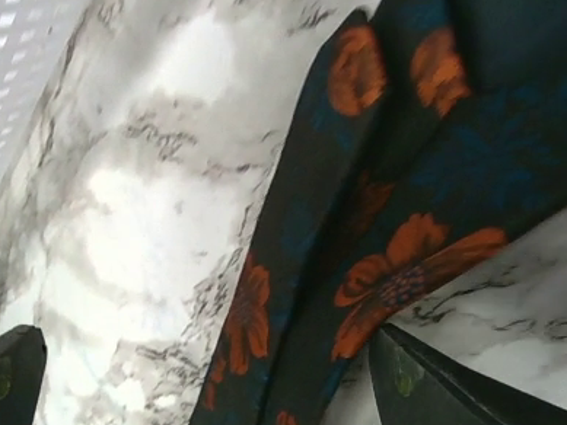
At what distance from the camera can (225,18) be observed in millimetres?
198

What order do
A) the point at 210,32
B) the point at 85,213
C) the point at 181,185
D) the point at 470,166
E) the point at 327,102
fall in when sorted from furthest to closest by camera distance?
the point at 85,213 → the point at 181,185 → the point at 210,32 → the point at 327,102 → the point at 470,166

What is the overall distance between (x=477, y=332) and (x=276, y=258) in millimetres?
65

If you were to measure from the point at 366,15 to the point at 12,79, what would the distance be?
14.4cm

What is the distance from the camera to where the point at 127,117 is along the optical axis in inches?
9.33

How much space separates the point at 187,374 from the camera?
247 millimetres

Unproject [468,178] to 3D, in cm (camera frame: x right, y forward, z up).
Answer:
(4.5, 14.8, 0.8)

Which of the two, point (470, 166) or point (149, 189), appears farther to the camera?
point (149, 189)

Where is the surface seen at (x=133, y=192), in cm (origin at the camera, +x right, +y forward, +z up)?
(-6.5, 24.4, 0.8)

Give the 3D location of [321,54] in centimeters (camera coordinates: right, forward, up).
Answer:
(1.1, 17.3, 4.6)

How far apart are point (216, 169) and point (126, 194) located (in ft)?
0.186

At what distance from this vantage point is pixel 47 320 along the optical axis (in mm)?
313

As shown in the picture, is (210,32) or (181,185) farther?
(181,185)

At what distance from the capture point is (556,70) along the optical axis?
0.440 feet

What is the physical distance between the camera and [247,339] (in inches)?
8.09

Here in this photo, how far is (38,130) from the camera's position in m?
0.281

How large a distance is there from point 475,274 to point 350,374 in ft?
0.191

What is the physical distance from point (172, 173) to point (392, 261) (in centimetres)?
10.2

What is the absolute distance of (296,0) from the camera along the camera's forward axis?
7.11 inches

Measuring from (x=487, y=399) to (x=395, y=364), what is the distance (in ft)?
0.119

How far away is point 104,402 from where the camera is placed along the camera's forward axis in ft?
0.965

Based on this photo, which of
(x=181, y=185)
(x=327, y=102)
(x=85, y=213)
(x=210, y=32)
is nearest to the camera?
(x=327, y=102)

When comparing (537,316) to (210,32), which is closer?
(537,316)
